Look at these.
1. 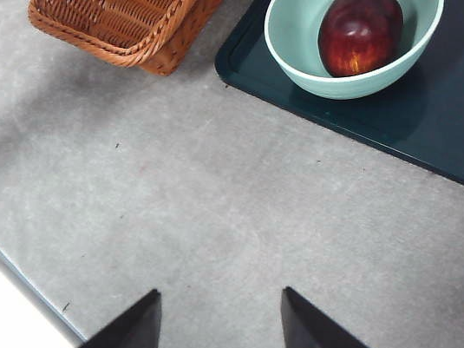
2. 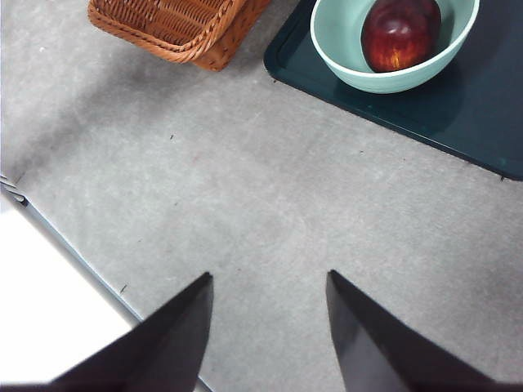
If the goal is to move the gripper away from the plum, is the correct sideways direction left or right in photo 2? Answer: left
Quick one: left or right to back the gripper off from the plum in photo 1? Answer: left
